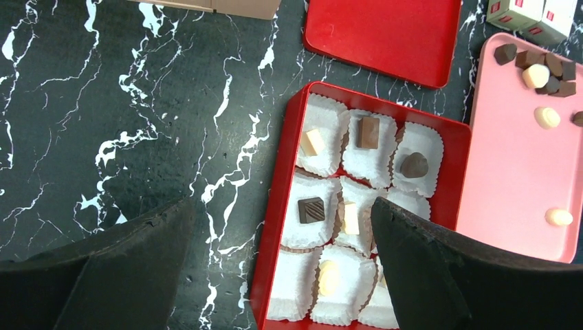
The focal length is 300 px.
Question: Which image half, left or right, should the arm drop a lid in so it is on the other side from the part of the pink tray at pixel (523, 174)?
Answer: left

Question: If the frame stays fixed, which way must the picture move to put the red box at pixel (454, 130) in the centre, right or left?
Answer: left

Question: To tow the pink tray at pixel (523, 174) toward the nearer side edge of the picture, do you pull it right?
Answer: yes

